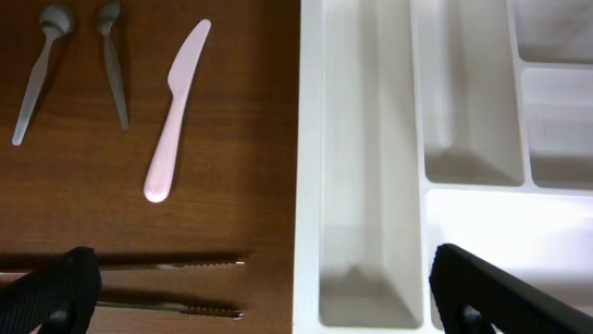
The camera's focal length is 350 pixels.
Question: distance gripper fingertips→the pale pink plastic knife at (x=161, y=171)?
Answer: Around 223 millimeters, I'd say.

Question: vertical distance from gripper axis to the large shiny steel spoon at (x=57, y=21) (gripper frame)?
Answer: Should be 29 millimeters up.

Question: How far across, left or right, is the large shiny steel spoon at (x=57, y=21) from the jaws?
Answer: Just about 193 millimeters left.

Question: How far away along the pointing direction is the large shiny steel spoon at (x=57, y=21) from the gripper fingertips?
Answer: Still 267 millimeters.

